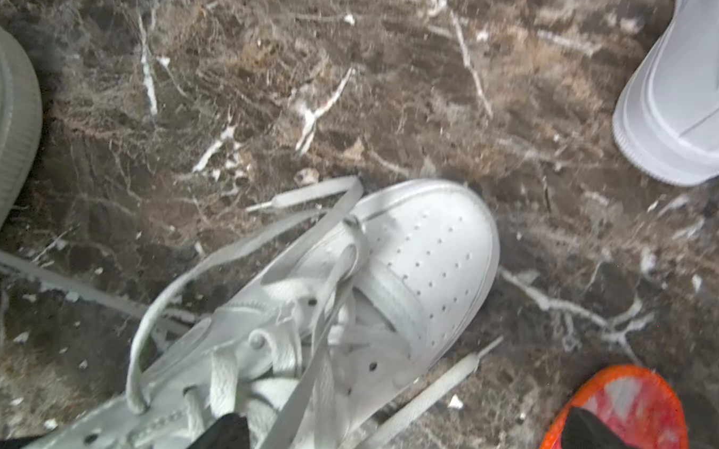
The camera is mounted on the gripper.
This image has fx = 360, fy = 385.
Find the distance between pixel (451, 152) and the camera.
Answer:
Roughly 24.0 centimeters from the viewpoint.
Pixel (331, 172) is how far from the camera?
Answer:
Roughly 24.8 centimeters.
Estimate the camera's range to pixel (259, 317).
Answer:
Around 15.7 centimeters.
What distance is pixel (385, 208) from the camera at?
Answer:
Maybe 18.7 centimeters.
